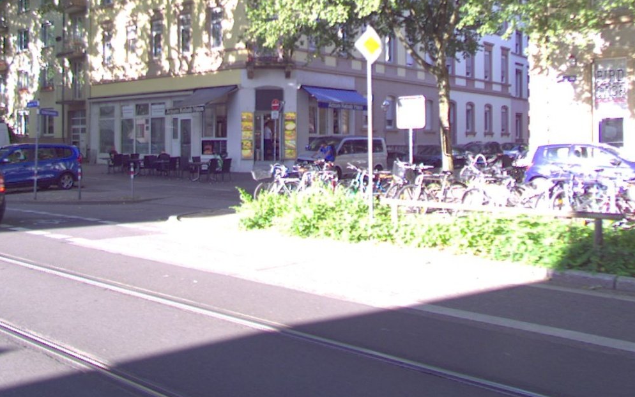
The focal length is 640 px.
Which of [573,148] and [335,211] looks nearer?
[335,211]

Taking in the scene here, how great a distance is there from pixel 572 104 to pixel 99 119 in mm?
26954

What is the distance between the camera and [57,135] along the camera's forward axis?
40003 mm

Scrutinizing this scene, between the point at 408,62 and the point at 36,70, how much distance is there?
24.6 meters

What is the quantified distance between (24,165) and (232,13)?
12547 mm

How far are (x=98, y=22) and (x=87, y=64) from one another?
8.89 ft

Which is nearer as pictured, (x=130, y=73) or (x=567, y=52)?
(x=567, y=52)

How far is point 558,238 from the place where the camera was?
26.9ft

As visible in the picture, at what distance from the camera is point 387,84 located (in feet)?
117

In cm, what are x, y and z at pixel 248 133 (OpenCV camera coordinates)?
(-327, -292, 2936)

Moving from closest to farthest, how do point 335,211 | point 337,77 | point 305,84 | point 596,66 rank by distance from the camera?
point 335,211 < point 596,66 < point 305,84 < point 337,77

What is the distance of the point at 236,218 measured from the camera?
44.6 feet

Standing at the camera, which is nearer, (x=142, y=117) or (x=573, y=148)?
(x=573, y=148)

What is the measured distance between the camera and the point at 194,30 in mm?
31024

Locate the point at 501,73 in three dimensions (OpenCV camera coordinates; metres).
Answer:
(13.77, -9.15, 47.88)

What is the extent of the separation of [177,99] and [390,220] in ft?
81.1

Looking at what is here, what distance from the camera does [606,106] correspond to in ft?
65.1

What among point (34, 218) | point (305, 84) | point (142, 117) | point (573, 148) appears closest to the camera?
point (34, 218)

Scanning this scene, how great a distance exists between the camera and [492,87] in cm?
4627

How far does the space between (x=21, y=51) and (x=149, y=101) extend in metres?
15.8

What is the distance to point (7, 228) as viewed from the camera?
37.3ft

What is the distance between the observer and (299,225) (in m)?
10.2

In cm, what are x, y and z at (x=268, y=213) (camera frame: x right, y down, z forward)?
(-92, 27, 1174)
